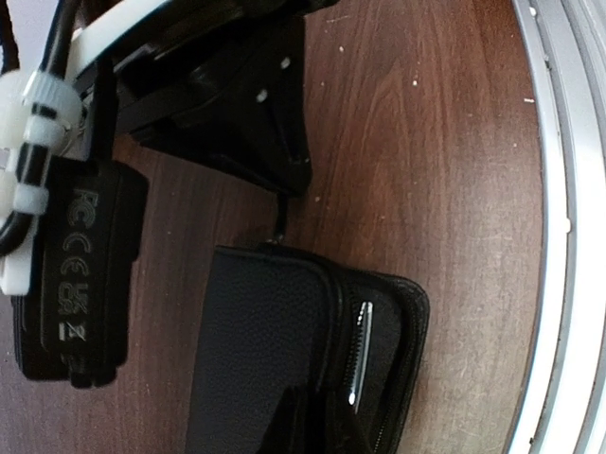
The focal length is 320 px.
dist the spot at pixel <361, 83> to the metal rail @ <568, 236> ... 5.6 inches.
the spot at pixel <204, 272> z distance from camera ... 7.1 inches.
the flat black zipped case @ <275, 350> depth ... 4.4 inches.
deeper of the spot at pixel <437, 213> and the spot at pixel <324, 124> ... The spot at pixel <324, 124>.
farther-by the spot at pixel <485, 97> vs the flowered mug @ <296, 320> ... Can't see any flowered mug.
